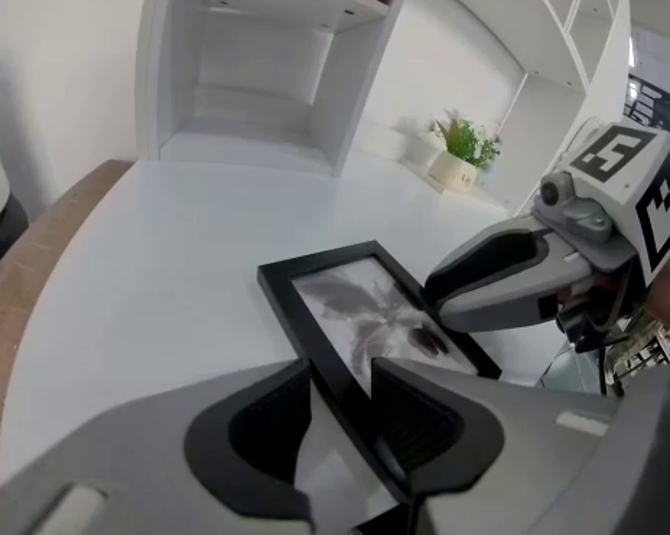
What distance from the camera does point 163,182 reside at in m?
0.201

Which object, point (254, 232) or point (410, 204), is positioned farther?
point (410, 204)

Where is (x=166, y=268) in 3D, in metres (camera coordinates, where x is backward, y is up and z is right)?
(-0.135, -0.002, -0.121)

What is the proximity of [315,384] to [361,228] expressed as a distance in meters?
0.183

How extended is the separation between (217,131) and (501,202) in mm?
923

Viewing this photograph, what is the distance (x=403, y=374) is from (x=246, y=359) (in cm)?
8.5

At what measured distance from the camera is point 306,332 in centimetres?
11.9

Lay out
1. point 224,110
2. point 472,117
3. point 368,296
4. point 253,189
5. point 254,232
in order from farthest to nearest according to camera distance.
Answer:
point 472,117, point 224,110, point 253,189, point 254,232, point 368,296

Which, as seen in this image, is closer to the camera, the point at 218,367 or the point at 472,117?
the point at 218,367

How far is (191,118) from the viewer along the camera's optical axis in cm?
34.5

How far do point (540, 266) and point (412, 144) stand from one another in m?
0.616

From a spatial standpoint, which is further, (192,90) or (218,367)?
(192,90)

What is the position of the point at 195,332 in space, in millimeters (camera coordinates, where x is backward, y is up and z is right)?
(-115, -39, -82)

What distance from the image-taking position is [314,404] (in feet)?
0.360

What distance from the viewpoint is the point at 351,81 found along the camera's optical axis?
10.50 inches

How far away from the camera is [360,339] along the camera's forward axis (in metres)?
0.125

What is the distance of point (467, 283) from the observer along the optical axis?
6.65 inches

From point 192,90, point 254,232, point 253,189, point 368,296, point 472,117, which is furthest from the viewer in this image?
point 472,117

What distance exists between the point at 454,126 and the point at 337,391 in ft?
1.948

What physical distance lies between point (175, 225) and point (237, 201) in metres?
0.072

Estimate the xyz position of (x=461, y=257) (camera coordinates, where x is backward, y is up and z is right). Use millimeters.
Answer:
(-161, 7, 103)

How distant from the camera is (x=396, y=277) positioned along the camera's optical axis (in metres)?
0.161

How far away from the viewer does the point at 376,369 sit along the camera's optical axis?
0.097 meters
